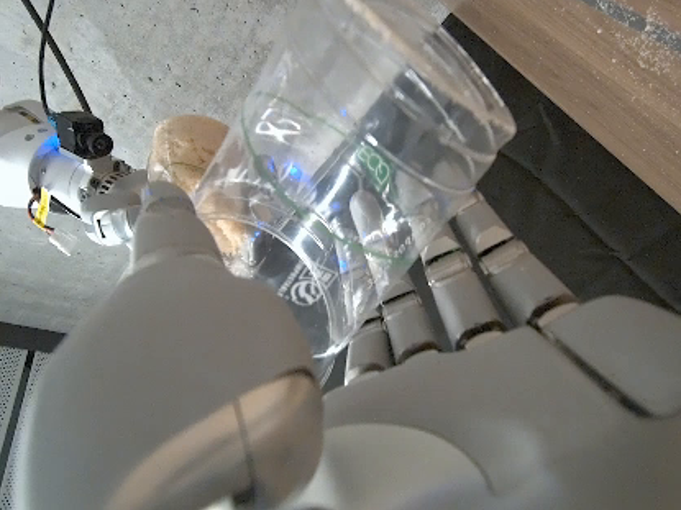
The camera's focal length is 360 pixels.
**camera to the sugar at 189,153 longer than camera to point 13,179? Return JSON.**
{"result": false}

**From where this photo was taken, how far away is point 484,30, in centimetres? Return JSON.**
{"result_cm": 69.3}

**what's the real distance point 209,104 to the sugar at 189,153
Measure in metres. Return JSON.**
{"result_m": 0.819}

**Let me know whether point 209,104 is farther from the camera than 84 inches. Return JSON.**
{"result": false}

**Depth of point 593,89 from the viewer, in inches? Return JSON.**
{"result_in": 17.2}

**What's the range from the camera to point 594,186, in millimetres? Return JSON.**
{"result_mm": 528}

